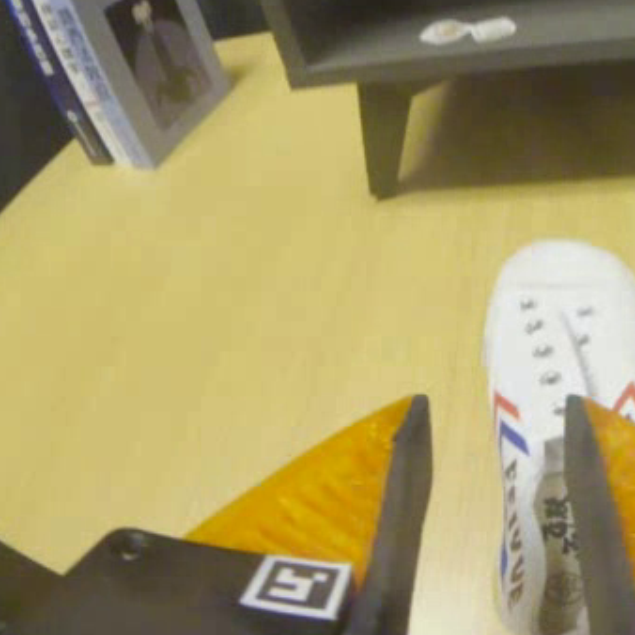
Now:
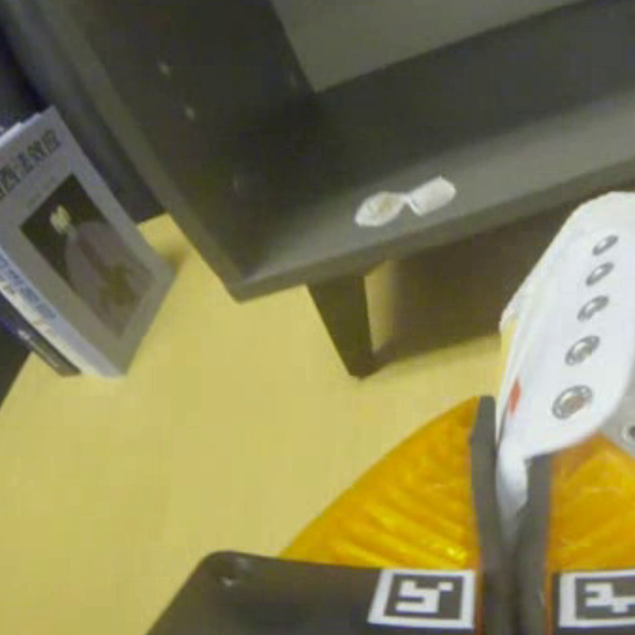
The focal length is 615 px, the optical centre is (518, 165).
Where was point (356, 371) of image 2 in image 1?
[376, 191]
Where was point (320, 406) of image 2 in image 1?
[332, 221]
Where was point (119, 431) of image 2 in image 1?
[129, 227]
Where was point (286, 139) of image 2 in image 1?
out of view
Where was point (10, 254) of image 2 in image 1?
[87, 32]
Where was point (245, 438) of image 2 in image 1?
[252, 234]
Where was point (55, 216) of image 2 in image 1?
[138, 8]
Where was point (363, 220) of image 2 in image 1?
[427, 38]
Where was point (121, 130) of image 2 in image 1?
out of view
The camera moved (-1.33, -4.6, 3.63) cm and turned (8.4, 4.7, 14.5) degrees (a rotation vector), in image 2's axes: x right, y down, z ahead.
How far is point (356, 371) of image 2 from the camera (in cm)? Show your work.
In image 1: (376, 191)
Lens distortion: too large to triangulate
Depth ≈ 37.6 cm
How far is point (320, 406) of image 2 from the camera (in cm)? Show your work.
In image 1: (332, 221)
Lens distortion: too large to triangulate
Depth ≈ 37.1 cm
